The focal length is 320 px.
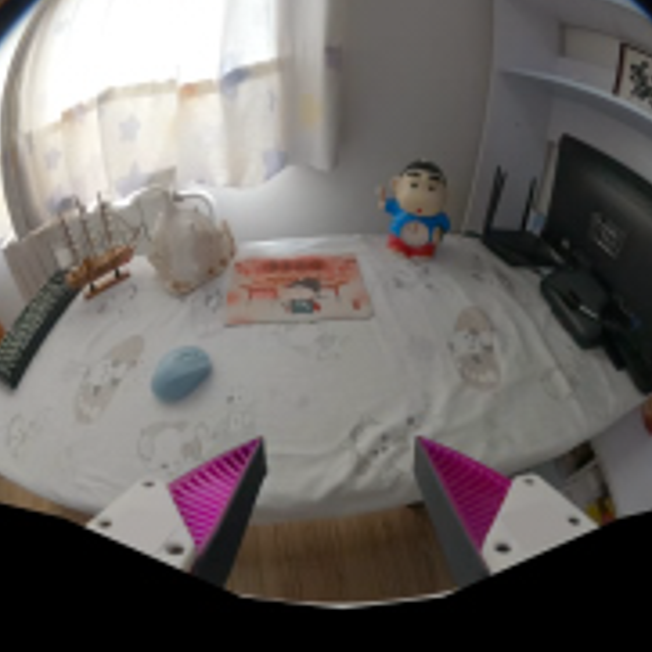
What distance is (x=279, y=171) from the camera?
76.8 cm

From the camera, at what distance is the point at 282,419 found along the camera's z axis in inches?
15.69

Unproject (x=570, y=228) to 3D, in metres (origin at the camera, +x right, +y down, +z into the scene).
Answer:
(0.580, -0.232, 0.552)

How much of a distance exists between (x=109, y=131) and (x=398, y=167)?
2.722 ft

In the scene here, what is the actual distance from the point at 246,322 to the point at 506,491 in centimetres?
48.5

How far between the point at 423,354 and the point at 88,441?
54.3cm

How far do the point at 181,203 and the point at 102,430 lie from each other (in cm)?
67.4

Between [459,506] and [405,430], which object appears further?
[405,430]

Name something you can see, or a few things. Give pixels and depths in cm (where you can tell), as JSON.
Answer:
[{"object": "white-clothed table", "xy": [336, 390], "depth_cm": 43.4}, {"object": "monitor", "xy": [624, 253]}, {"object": "jug", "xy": [178, 239], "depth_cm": 52.7}, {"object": "booklet", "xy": [297, 286], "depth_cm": 59.8}, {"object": "pale blue mouse", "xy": [185, 376], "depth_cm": 40.8}, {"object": "doll", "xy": [419, 207], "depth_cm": 58.1}]

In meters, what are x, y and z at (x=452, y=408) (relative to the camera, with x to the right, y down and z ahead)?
(0.179, 0.119, 0.414)

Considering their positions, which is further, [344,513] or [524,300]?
[524,300]

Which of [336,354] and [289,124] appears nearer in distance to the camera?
[336,354]

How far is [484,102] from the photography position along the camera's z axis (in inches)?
26.38

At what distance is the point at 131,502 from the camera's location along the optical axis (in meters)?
0.080

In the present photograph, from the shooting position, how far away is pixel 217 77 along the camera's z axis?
1.729ft

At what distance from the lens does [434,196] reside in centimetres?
56.2

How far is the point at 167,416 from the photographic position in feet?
1.272

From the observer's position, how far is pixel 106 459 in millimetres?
323
